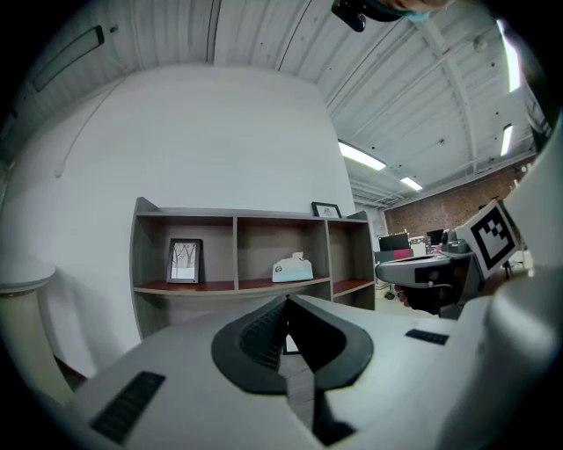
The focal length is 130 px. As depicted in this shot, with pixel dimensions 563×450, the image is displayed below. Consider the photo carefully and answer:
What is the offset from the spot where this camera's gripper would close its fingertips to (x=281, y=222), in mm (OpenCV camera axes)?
(-18, -68, 357)

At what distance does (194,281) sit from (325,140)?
1.030m

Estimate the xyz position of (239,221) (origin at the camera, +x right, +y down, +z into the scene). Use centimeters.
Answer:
(-14.4, -1.6, 42.1)

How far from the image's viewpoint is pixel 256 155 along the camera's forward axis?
0.574 m

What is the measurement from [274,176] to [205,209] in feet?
1.068

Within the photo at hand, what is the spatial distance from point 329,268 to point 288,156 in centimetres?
55.7

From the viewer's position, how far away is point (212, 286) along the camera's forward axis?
353mm

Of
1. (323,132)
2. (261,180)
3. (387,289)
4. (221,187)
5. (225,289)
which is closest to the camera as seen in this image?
(225,289)

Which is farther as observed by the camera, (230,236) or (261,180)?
(261,180)

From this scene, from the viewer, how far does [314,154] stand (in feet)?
2.298

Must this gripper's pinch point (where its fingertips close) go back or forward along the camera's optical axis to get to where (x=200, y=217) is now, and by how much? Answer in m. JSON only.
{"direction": "forward", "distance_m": 0.232}

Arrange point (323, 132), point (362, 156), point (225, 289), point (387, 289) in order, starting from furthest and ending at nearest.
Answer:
point (387, 289) → point (362, 156) → point (323, 132) → point (225, 289)

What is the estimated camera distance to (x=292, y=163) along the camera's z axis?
2.075 ft

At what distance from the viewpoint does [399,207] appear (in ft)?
13.118

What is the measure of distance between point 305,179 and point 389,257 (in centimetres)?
245.7

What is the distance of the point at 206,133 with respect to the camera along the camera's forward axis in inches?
20.18

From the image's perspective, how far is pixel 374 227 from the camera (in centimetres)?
427.0

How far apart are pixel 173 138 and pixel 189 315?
30.10 inches

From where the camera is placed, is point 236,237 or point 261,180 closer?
point 236,237

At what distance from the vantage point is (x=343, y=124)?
1.560 m

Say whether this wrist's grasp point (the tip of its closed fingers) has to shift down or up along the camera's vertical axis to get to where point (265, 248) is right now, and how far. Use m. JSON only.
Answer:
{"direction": "down", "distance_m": 0.030}

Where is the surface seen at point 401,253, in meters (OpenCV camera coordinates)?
(2.031, 0.462, 1.828)

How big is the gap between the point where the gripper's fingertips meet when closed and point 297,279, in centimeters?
31.1

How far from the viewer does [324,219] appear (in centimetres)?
46.4

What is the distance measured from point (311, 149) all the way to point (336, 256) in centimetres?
60.6

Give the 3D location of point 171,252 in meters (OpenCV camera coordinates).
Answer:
(-0.382, 0.088, 0.368)

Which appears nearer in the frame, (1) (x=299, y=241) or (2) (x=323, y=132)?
(1) (x=299, y=241)
